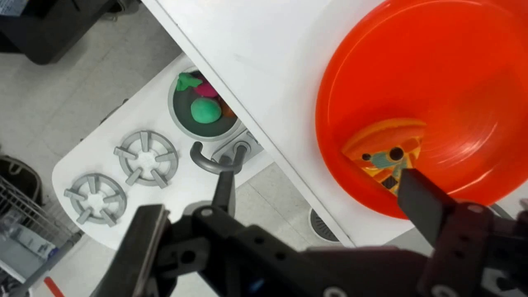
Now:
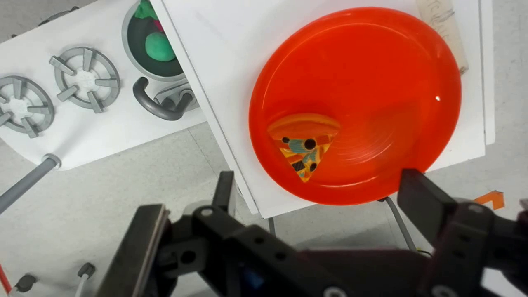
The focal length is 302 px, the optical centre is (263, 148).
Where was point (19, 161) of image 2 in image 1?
[104, 251]
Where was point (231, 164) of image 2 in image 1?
[310, 200]
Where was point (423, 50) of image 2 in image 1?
[500, 9]
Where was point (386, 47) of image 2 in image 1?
[453, 20]
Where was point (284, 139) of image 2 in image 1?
[365, 156]
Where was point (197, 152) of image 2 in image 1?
[261, 202]
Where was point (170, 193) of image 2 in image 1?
hidden
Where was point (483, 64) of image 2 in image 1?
out of view
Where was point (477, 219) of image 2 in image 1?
on the gripper
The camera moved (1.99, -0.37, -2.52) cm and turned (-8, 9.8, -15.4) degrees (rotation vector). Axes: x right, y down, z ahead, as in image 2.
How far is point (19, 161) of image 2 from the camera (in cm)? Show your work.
In image 1: (104, 251)
Lens distortion: small
Without the rotation = (104, 251) rotated by (8, -9.8, 15.4) degrees = (18, 159)
Parallax in y = 159 - 161 = -2 px, too small to triangulate
Estimated depth: about 128.0 cm
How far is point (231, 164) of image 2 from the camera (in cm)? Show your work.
In image 1: (310, 200)
Lens distortion: small
Without the rotation = (310, 200) rotated by (8, -9.8, 15.4) degrees = (249, 161)
Parallax in x = 249 - 231 = 18 px
Pixels from centre = 249 - 263 = -14 px
Depth = (focal length * move right - pixels from centre * move ahead) / parallax = (302 * 1.99 - (-14) * (-2.52)) / 18 = (600.98 - 35.28) / 18 = 565.7 / 18 = 31.4 cm
